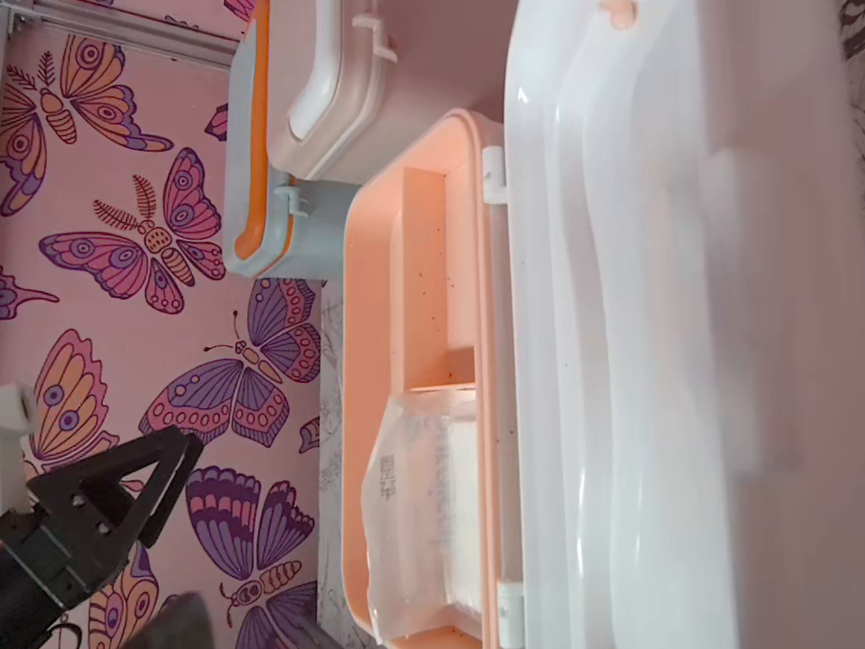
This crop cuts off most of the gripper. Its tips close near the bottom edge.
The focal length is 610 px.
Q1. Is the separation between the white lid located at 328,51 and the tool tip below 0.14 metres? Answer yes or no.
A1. No.

